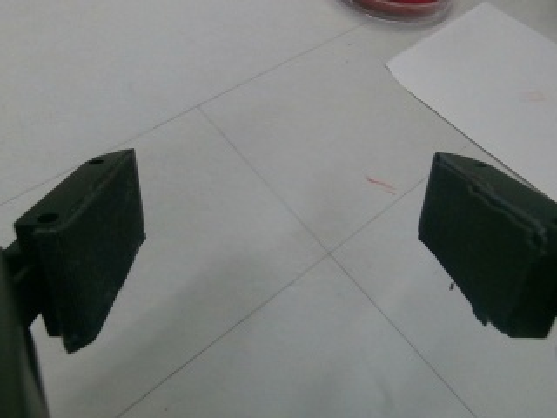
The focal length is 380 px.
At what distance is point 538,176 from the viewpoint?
0.179 m

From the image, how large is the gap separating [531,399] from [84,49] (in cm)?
24.1

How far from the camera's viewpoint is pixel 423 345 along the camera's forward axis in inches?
5.34

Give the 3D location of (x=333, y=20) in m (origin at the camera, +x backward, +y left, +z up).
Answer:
(-0.219, -0.031, 0.109)

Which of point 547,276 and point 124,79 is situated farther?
point 124,79

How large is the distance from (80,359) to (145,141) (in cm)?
9.0

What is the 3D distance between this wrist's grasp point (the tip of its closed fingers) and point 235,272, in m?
0.045

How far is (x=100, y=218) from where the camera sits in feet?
0.259

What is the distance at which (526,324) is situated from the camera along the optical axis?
7.7cm

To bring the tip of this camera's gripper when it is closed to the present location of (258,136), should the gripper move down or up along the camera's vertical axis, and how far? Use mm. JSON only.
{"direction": "up", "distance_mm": 28}

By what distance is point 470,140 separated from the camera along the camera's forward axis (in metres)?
0.186

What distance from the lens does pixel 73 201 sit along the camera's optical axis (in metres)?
0.074

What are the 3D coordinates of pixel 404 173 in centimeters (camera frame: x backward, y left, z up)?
(-17.2, -5.6, 1.6)

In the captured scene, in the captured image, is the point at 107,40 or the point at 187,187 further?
the point at 107,40

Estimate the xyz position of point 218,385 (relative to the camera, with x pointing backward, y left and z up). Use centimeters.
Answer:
(-12.1, 2.0, -5.7)

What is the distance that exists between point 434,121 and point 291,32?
91mm

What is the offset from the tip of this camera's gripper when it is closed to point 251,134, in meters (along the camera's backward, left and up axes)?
(-0.065, 0.011, 0.029)

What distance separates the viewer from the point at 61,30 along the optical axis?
191mm

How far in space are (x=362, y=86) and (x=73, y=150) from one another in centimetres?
14.1

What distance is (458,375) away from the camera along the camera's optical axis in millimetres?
132

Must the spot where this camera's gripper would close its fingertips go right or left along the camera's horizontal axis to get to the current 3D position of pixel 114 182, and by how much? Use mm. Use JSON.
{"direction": "left", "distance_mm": 37}

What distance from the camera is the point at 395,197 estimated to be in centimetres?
16.5

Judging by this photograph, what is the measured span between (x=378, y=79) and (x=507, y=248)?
0.144 metres

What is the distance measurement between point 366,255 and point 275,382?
0.192 feet

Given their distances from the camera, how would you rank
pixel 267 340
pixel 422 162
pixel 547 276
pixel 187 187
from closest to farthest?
pixel 547 276 → pixel 267 340 → pixel 187 187 → pixel 422 162

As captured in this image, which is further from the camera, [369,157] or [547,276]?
[369,157]

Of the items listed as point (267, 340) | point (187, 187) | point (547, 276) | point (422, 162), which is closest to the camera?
point (547, 276)
